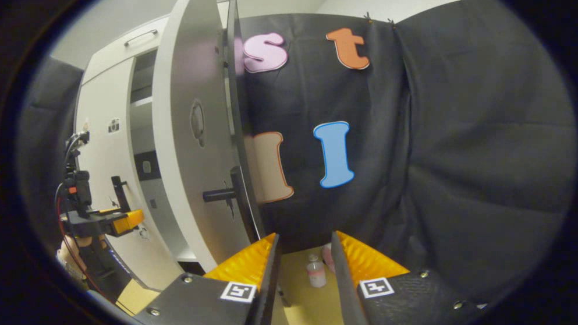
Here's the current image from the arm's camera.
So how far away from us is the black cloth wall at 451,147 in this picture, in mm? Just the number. 384
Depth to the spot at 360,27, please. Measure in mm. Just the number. 516
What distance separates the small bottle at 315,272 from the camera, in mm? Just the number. 387
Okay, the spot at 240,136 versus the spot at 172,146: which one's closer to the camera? spot at 172,146
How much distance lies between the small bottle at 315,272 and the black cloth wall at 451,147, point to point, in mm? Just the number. 541
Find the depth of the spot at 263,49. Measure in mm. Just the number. 500
